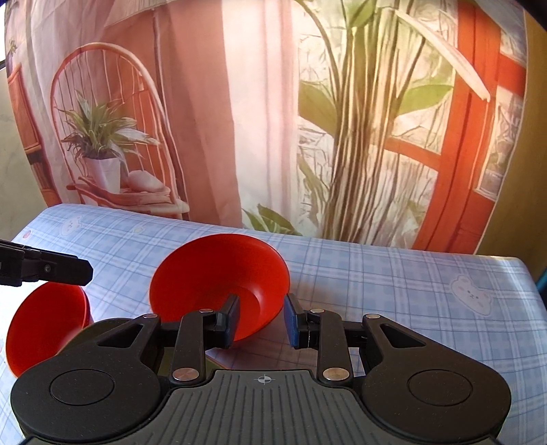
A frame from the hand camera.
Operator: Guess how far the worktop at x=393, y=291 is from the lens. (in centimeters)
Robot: 24.3 centimeters
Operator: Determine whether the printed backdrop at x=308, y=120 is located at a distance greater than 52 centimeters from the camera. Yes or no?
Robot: No
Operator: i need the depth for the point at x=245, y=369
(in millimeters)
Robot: 193 millimeters
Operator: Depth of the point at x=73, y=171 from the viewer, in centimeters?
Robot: 53.6 centimeters
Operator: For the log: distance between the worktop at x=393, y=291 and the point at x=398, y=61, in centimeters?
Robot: 25.4 centimeters
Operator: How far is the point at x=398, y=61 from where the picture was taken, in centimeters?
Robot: 20.1 centimeters
